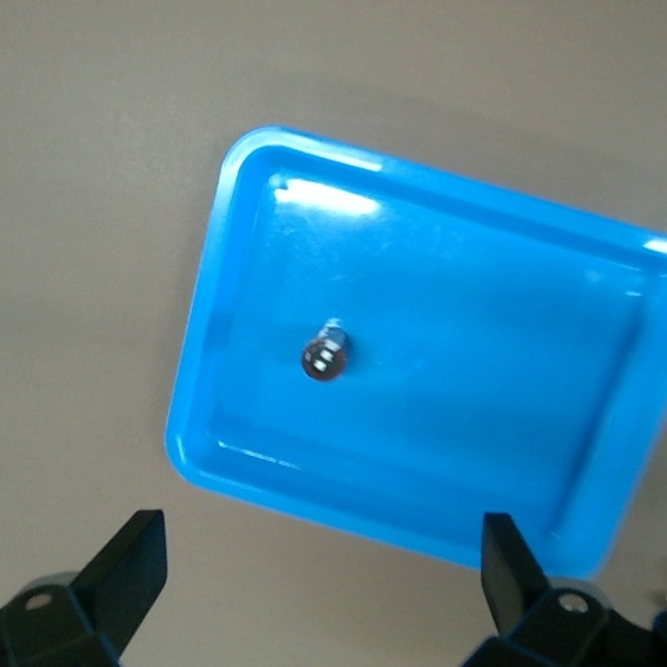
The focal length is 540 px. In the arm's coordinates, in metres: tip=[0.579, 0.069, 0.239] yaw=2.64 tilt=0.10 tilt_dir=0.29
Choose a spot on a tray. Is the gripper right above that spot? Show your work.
Tray: at (631, 459)
Spot straight below the gripper: (366, 371)
Error right in the picture ≈ 0.186 m
Error up in the picture ≈ -0.058 m
Picture right, in the arm's axes = (cos(yaw), sin(yaw)) = (cos(2.64), sin(2.64)) = (-0.877, 0.481)
Picture up, in the arm's axes = (-sin(yaw), cos(yaw)) = (-0.481, -0.877)
Move = error right × picture right + error up × picture up = 0.186 × (-0.877, 0.481) + (-0.058) × (-0.481, -0.877) = (-0.135, 0.140) m
Goal = tip + move = (0.579, 0.069) + (-0.135, 0.140) = (0.444, 0.209) m
Distance to move = √((-0.135)² + 0.140²) = 0.194 m
Lined up (within 0.02 m)? 0.194 ≥ 0.02, so no
